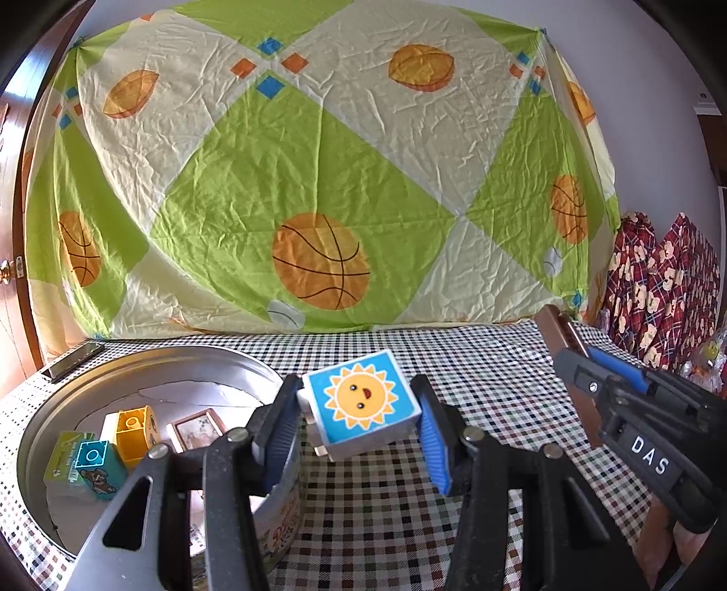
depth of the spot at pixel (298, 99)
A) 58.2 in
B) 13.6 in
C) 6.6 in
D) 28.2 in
B
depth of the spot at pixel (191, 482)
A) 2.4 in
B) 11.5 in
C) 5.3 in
A
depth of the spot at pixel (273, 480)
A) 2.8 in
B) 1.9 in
A
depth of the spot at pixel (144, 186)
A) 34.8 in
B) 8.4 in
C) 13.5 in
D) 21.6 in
C
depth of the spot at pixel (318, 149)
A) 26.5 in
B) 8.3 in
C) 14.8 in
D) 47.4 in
C
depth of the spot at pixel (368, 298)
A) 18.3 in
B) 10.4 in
A
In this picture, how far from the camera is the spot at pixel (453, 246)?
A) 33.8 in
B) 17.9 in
B
